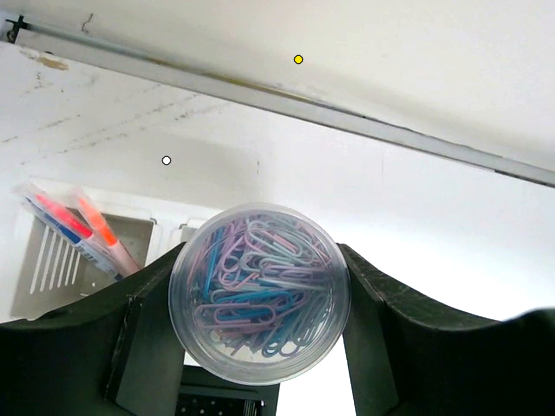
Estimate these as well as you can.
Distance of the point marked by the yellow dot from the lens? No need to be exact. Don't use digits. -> three hundred thirty-four millimetres
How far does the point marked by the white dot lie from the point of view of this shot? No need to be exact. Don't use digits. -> three hundred sixty-four millimetres
